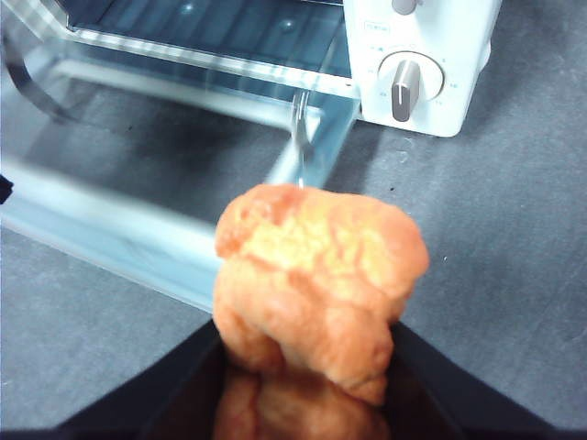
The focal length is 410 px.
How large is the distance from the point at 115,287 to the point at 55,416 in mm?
91

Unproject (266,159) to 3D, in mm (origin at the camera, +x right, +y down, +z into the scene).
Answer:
(-27, -46, 323)

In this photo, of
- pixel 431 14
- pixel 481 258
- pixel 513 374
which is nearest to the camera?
pixel 431 14

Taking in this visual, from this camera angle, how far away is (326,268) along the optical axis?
8.9 cm

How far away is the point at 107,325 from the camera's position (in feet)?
0.962

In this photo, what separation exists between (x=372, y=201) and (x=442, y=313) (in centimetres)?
18.2

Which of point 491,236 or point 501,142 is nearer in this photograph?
point 491,236

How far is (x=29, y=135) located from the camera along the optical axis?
1.250 feet

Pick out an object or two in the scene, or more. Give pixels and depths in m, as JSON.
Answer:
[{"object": "bread", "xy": [316, 276], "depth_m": 0.088}]

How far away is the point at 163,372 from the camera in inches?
3.30

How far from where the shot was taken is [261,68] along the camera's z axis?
0.949 feet

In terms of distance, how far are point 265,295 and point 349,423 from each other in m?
0.031

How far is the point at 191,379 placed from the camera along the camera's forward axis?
0.276 ft

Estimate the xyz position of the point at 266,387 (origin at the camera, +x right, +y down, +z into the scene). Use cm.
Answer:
(-0.7, 3.7, 9.0)

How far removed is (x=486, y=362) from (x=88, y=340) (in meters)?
0.261

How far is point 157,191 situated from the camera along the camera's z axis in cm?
33.0

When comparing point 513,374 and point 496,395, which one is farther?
point 513,374

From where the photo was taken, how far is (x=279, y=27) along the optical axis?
0.349 m
